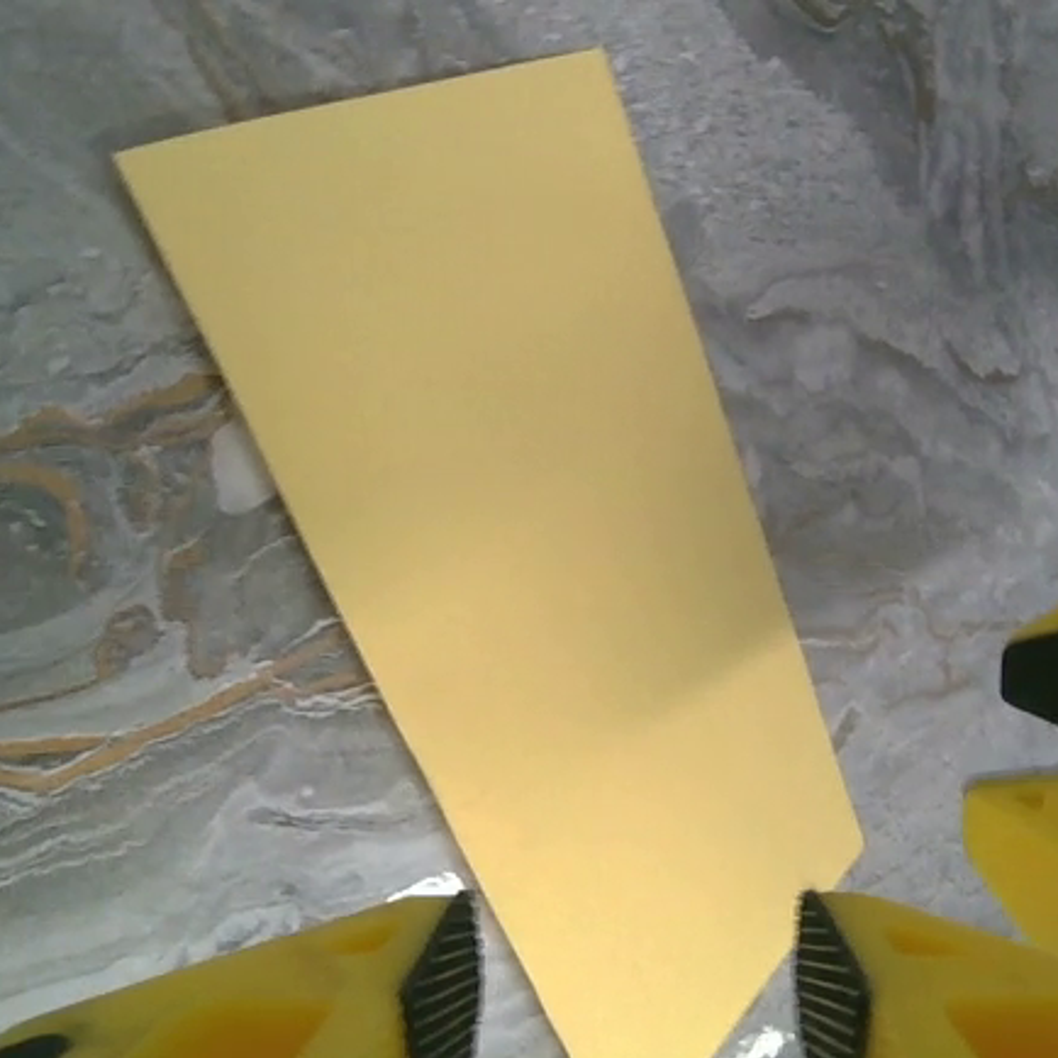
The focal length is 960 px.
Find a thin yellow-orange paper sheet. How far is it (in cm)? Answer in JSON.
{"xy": [425, 274], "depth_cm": 15.6}
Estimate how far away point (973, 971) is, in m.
0.071
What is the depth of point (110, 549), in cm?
12.7
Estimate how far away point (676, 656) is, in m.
0.196
